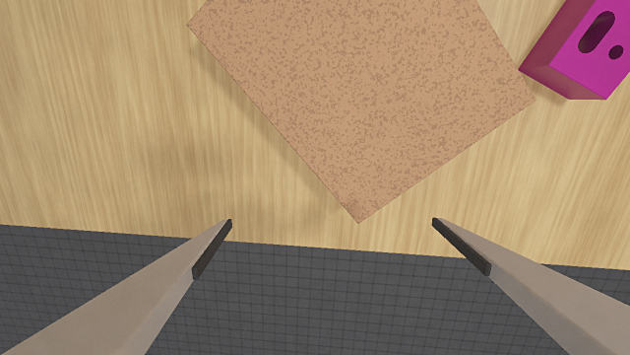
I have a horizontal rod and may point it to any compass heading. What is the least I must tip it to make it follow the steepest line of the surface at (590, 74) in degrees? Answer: 0
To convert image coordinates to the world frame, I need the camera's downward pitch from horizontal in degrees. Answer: 72
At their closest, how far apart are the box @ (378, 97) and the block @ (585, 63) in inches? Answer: 1.1
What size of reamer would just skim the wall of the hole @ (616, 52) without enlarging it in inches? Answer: 0.3
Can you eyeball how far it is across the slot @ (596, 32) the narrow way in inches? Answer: 0.5
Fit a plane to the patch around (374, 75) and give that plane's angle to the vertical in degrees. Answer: 90
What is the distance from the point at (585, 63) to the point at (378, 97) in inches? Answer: 5.6
